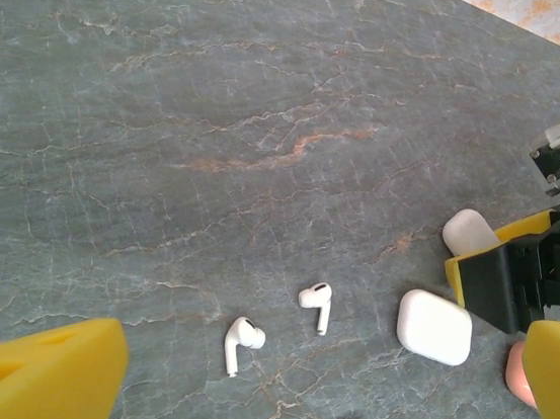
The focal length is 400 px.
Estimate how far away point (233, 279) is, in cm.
25.6
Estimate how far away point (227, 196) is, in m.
0.276
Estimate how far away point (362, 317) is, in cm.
28.3
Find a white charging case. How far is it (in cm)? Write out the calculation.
Pixel: (435, 327)
Edges: (425, 357), (444, 298)
Apparent size = sqrt((444 - 425)^2 + (357 - 298)^2) = 62 px
Physical size ≈ 4.5 cm
Depth = focal length * physical size / apparent size = 400 * 4.5 / 62 = 29.0 cm
